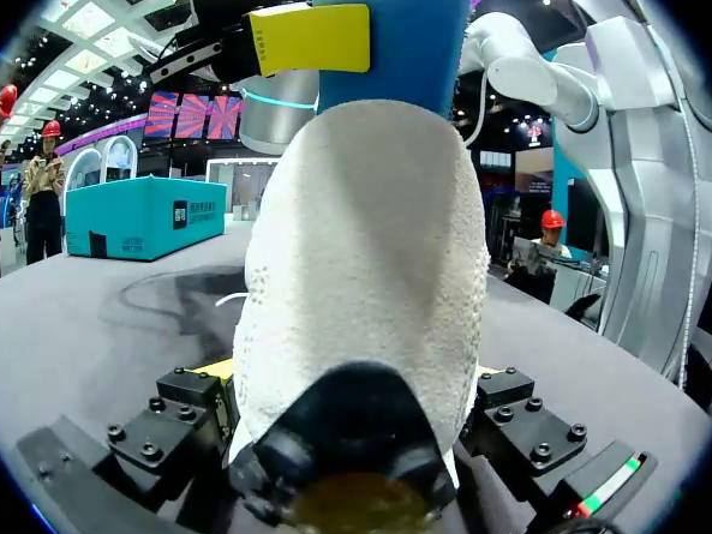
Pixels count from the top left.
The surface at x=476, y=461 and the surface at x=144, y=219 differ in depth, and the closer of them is the surface at x=476, y=461.
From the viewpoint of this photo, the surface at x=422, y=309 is 52mm away.
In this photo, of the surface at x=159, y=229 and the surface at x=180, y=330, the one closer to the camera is the surface at x=180, y=330.
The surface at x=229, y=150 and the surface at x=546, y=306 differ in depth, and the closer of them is the surface at x=546, y=306.
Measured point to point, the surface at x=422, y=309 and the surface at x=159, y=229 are 458mm apart.
